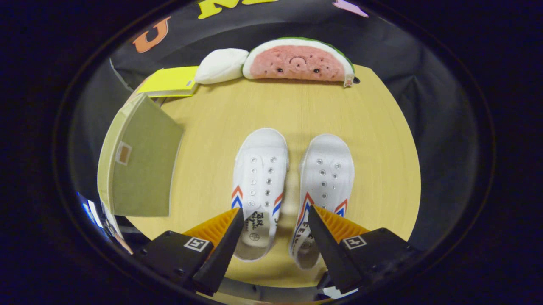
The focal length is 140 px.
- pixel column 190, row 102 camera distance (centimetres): 33.6
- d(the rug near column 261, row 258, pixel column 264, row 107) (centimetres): not visible
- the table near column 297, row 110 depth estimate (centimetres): 28.1
